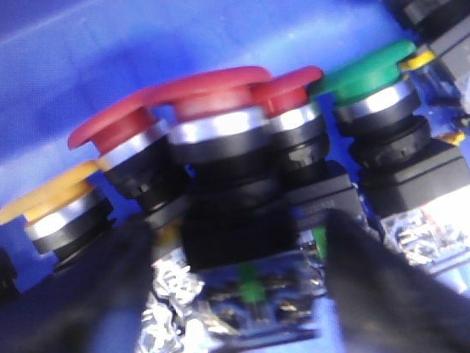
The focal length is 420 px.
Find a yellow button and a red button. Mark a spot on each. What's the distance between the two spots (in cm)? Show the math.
Yellow button: pixel (70, 186), depth ≈ 14.5 cm
Red button: pixel (280, 95), depth ≈ 13.7 cm
Gap in the image plane ≈ 7.8 cm
Depth gap = 14.5 - 13.7 = 0.8 cm
Straight-line distance = √(gap in the image plane² + depth gap²) = √(7.8² + 0.8²) = 7.8 cm
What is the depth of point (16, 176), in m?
0.172
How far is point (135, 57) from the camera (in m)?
0.171
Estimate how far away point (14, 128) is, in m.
0.173
